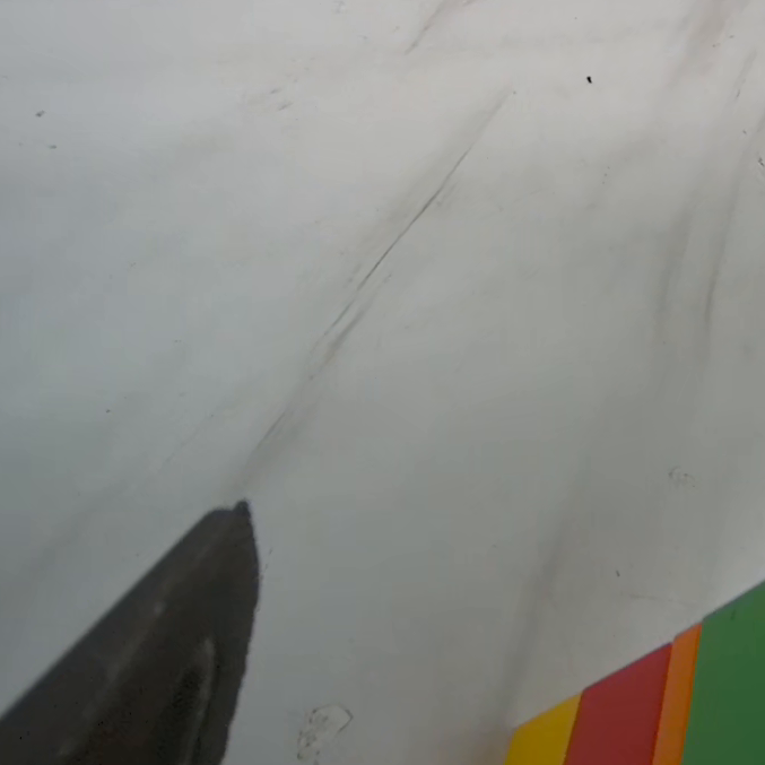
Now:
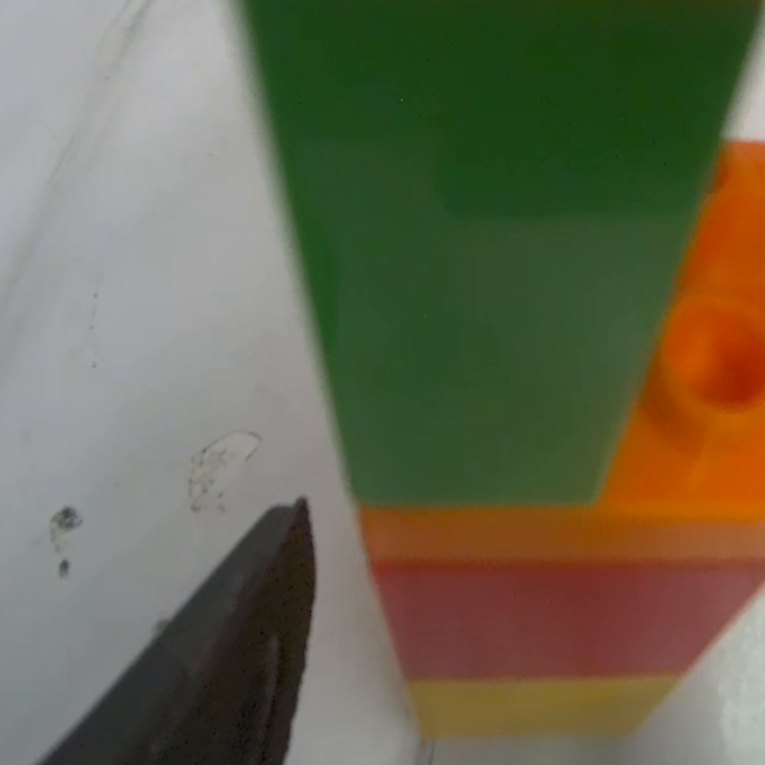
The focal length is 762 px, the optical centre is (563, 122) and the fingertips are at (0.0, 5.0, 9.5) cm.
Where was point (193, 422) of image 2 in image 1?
[310, 678]
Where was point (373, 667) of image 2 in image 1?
out of view
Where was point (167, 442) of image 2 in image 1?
[289, 692]
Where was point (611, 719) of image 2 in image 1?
out of view
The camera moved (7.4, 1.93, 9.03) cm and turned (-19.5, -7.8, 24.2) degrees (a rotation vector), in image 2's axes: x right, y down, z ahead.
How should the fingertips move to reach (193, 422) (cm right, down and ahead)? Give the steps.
In image 1: (310, 678)
Lens distortion: small
Corrected for the turn = (310, 678) rotated by (19.5, 7.8, -24.2) degrees = (605, 373)
Shift in x = 605 − 193 = 412 px
Pixels from centre = 605 − 563 = 42 px
Depth = (focal length × move right − pixels from centre × move ahead) ÷ shift = (762 × 7.4 − 42 × 9.03) ÷ 412 = (5638.8 − 379.26) ÷ 412 = 5259.54 ÷ 412 = 12.8 cm
Right of the camera ≈ -6.2 cm
Down from the camera ≈ 4.7 cm
From the fingertips = (right, down, depth) − fingertips = (-6.2, 4.7, 12.8) − (0.0, 5.0, 9.5) = (-6.2, -0.3, 3.3) cm
Between the fingers? no
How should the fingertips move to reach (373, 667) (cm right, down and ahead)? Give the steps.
In image 1: out of view, so can't triangulate
Estimated depth ≈ 11.7 cm
Right of the camera ≈ -2.9 cm
Down from the camera ≈ 7.9 cm
From the fingertips = (right, down, depth) − fingertips = (-2.9, 7.9, 11.7) − (0.0, 5.0, 9.5) = (-2.9, 2.9, 2.2) cm
Between the fingers? no
